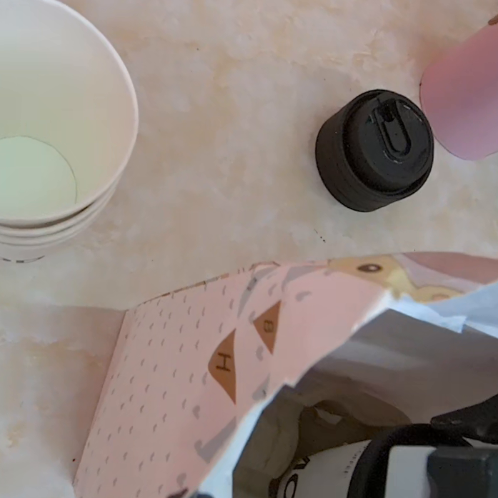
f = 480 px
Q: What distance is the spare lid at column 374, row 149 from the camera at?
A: 37.6 cm or so.
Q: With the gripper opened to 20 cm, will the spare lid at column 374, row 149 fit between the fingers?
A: yes
